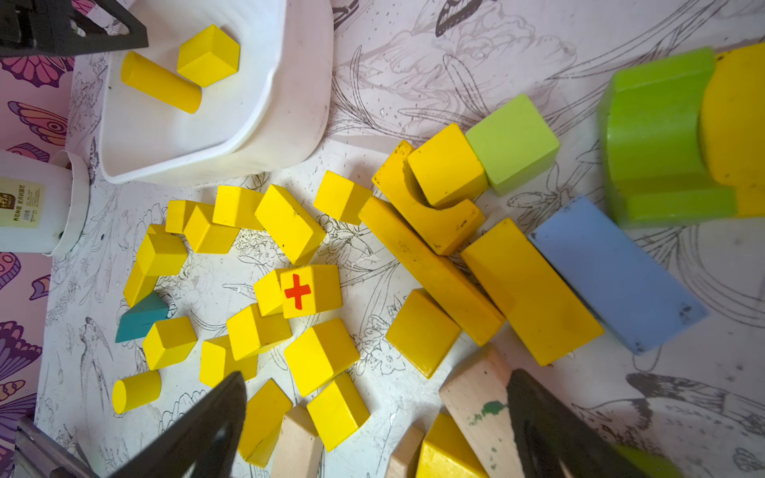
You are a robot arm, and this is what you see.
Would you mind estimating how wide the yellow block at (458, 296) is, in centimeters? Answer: 1.7 cm
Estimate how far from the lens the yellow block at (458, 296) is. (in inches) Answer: 5.1 in
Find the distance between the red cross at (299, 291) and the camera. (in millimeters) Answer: 175 mm
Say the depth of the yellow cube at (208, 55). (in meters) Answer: 0.253 m
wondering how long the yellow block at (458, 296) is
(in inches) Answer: 3.5 in
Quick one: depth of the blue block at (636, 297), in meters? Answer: 0.110 m
